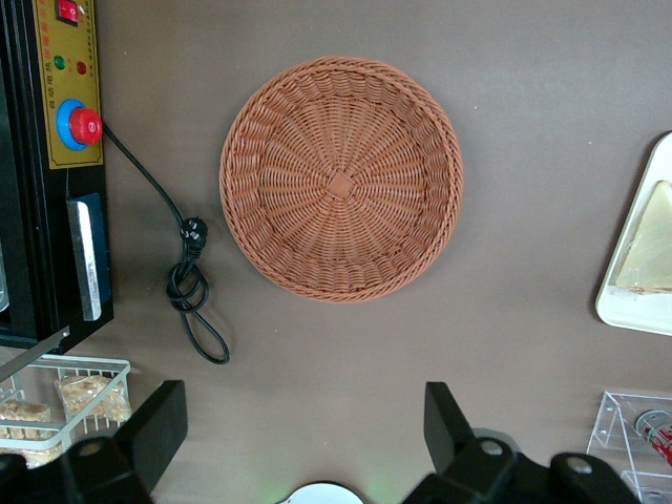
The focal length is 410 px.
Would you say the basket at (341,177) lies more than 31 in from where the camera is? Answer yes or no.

No

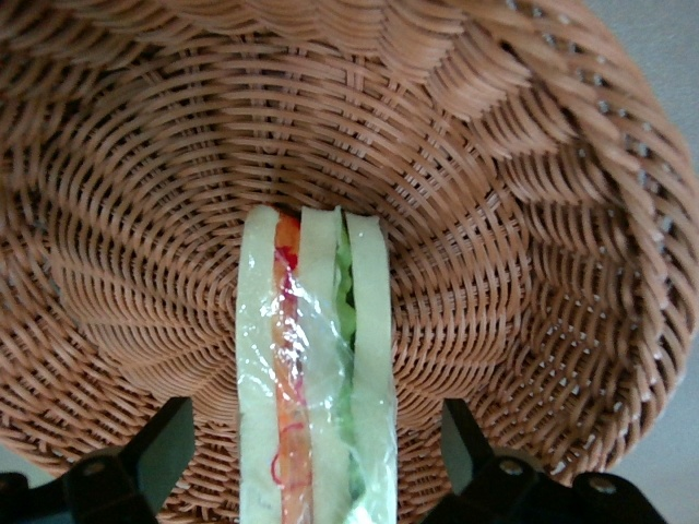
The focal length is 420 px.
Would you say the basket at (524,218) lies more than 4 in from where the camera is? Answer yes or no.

Yes

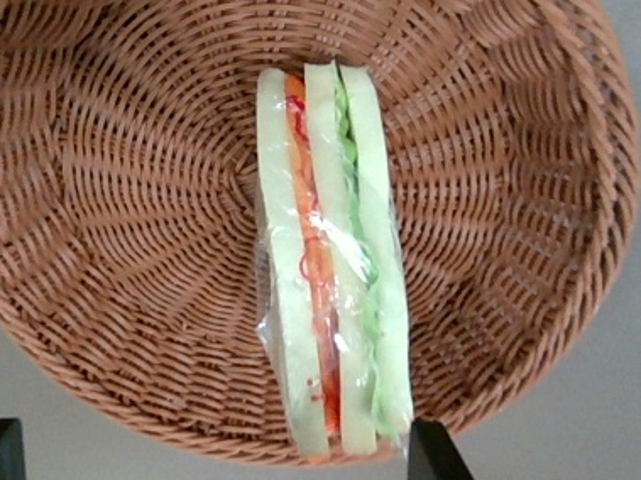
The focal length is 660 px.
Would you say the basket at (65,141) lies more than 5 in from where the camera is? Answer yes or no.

Yes

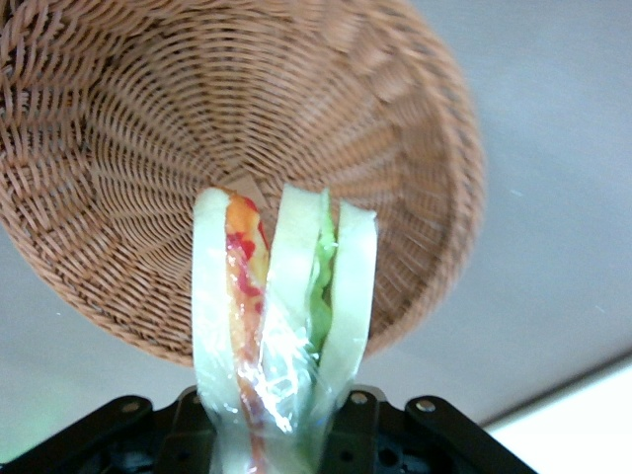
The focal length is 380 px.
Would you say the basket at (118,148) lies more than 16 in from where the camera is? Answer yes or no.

No

